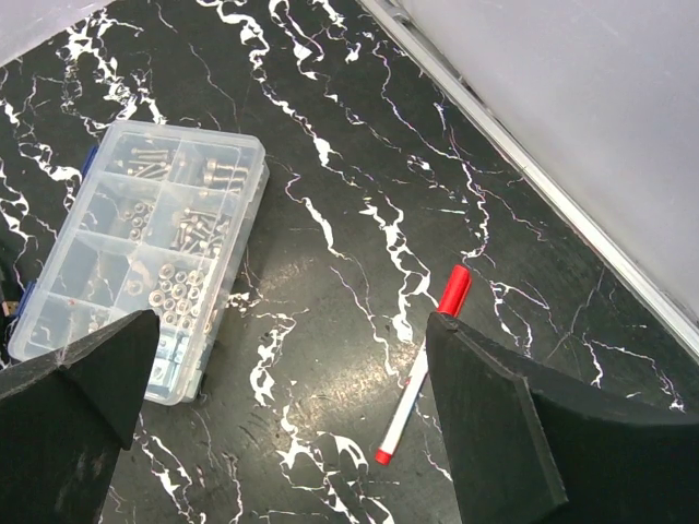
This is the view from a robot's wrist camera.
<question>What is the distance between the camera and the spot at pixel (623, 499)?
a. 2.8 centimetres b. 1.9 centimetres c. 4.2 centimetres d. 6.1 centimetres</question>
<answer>d</answer>
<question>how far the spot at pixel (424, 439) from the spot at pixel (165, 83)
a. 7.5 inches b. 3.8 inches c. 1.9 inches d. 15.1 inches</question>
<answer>d</answer>
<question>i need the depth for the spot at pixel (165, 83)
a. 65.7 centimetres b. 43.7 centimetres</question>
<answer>b</answer>
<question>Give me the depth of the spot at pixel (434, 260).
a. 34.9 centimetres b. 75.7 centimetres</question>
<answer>a</answer>
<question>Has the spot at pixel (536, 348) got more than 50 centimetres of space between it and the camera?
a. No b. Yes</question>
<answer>a</answer>
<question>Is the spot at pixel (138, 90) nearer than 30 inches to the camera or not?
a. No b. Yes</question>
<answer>b</answer>
